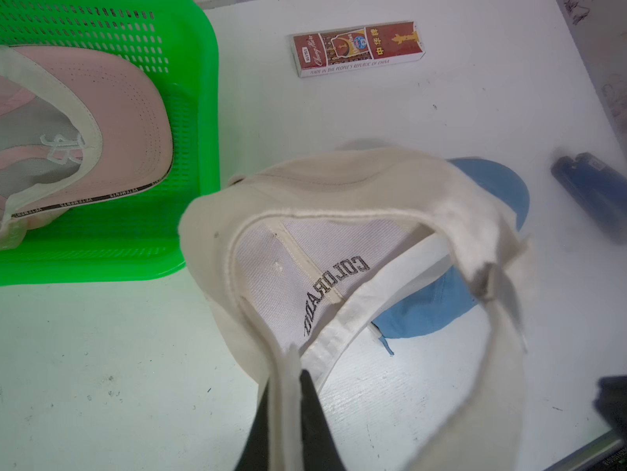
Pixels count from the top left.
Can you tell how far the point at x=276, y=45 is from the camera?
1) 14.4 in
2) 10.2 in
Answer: 1
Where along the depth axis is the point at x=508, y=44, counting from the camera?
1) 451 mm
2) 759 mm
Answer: 1
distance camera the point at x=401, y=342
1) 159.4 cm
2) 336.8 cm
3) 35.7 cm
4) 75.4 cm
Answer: 3
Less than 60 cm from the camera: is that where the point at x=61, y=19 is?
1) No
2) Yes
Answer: 2
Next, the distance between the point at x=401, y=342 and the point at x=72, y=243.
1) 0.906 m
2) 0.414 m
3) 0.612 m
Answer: 2
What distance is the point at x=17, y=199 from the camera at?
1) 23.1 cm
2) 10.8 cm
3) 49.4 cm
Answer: 1
